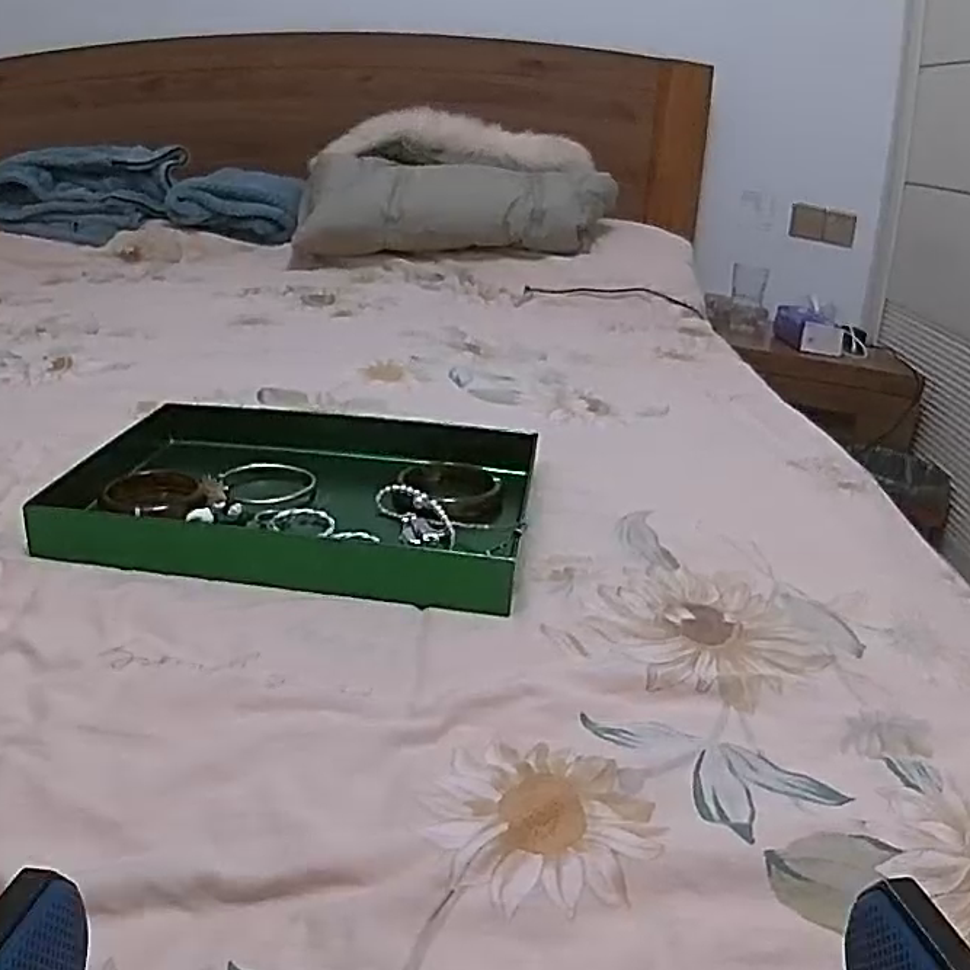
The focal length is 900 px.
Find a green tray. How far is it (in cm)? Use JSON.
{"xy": [272, 563], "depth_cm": 49.2}
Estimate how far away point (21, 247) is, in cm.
148.5
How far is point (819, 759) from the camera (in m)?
0.381
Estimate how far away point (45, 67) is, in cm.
168.1
